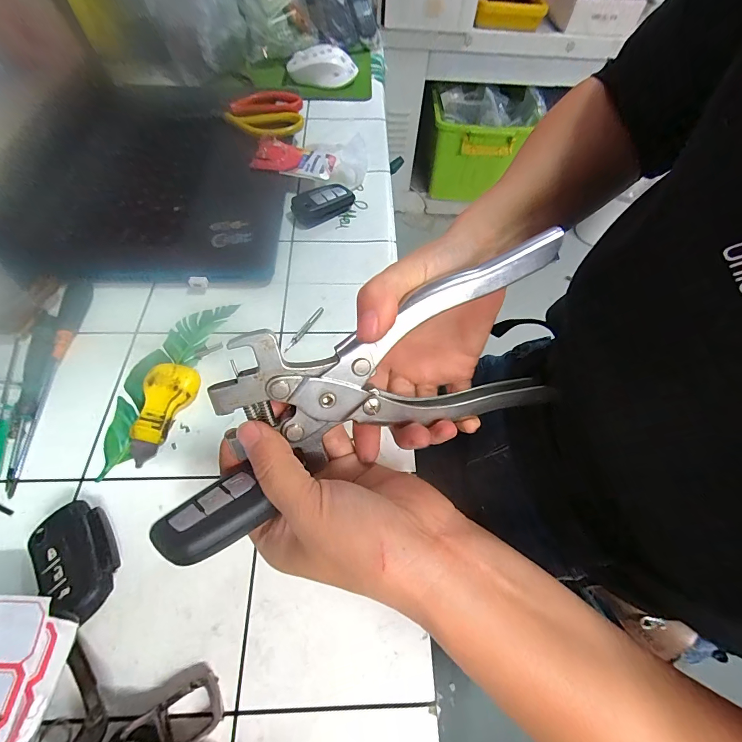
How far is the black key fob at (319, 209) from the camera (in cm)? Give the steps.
Opposite edges: (293, 217), (353, 193)
True size: about 6.8 cm
Size in the image = sqrt((353 - 293)^2 + (217 - 193)^2) = 65 px
Focal length: about 360 px
Distance = focal length * true size / size in the image = 360 * 6.8 / 65 = 37.7 cm
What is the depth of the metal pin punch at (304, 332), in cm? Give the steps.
Opposite edges: (323, 308), (284, 352)
True size: about 5.0 cm
Size in the image = sqrt((323 - 284)^2 + (352 - 308)^2) = 59 px
Distance = focal length * true size / size in the image = 360 * 5.0 / 59 = 30.5 cm
